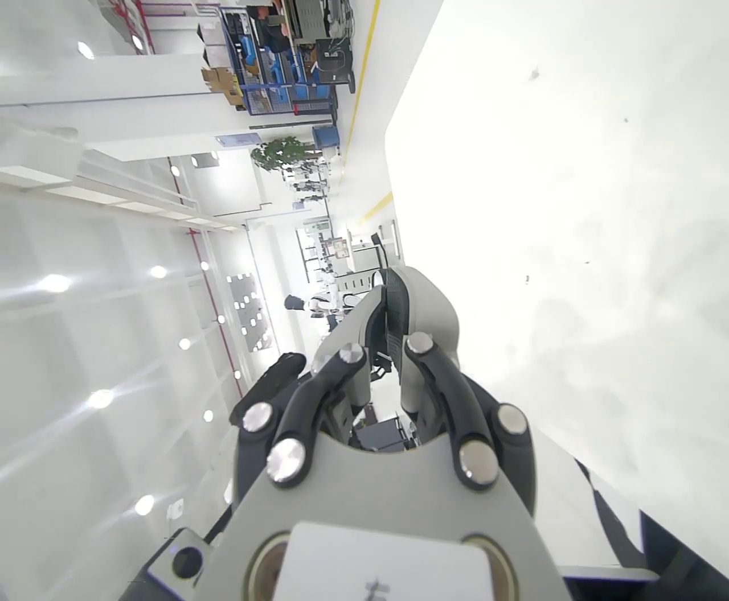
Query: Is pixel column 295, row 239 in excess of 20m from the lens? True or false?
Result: False.
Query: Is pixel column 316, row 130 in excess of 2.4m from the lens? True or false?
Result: True.
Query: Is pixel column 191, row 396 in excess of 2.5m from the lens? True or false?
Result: True.
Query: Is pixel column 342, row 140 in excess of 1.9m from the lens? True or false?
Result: True.
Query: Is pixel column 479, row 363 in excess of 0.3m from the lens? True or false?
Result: True.
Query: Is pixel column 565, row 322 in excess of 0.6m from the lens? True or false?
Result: False.
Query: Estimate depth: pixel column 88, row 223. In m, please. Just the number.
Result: 4.58
